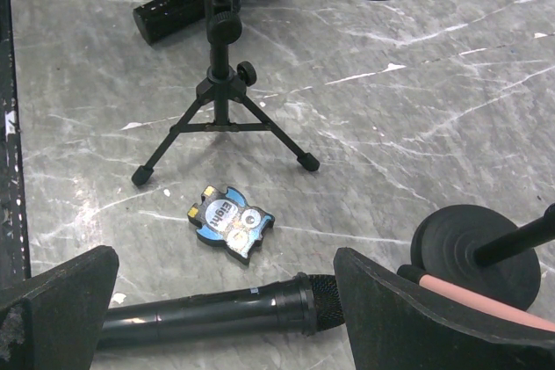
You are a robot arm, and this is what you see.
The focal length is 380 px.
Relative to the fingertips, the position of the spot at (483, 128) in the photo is higher.
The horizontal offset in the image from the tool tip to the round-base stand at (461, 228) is 21.0 cm to the right.
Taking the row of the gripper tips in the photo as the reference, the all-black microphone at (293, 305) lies below it.
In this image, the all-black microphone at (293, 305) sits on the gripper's right.
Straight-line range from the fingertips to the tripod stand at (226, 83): 20.7 cm.
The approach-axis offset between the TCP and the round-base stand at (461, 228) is 12.8 cm.
